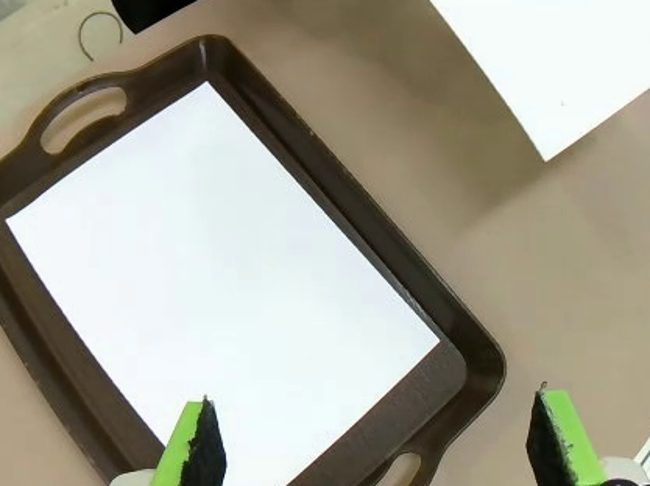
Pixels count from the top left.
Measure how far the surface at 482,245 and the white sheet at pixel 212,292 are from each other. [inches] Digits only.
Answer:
9.0
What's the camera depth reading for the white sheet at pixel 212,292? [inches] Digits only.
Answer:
16.6
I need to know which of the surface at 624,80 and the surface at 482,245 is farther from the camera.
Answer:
surface at 482,245
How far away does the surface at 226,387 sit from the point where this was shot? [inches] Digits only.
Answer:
15.8
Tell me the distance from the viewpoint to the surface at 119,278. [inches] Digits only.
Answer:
16.3
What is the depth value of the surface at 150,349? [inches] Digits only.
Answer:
15.7
